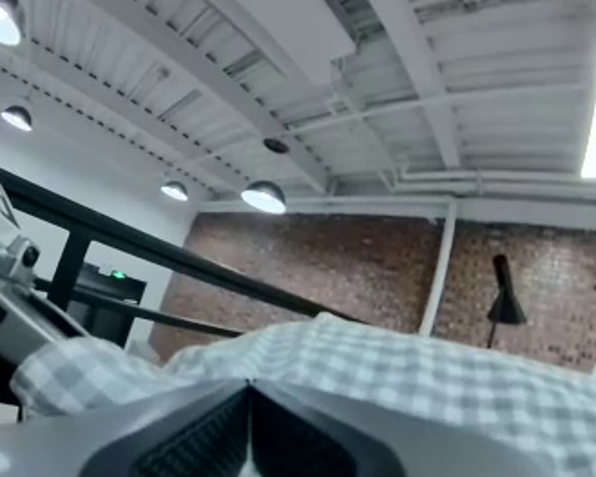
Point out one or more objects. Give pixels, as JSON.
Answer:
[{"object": "pillowcase", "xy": [537, 396]}]

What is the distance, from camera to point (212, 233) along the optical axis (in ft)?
18.982

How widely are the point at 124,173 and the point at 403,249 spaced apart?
209.90 inches

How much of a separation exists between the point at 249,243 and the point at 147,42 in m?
3.511

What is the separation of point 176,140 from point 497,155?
4.457 metres

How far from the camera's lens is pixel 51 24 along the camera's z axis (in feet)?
6.561

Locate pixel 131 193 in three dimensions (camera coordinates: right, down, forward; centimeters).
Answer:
(-348.1, -99.5, 506.8)

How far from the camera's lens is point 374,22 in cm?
175.0

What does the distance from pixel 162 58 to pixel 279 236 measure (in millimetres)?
3047

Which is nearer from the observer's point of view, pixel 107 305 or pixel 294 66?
pixel 107 305

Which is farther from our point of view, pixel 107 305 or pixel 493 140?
pixel 493 140

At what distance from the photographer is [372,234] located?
3516mm

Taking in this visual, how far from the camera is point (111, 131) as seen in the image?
458.3 cm

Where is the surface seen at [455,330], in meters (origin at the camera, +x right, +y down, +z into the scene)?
(1.576, 0.887, 2.513)

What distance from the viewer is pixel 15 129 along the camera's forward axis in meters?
3.200

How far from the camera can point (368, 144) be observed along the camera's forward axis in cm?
284.1

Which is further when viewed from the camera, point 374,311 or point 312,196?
point 312,196

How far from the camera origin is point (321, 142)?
3484 millimetres
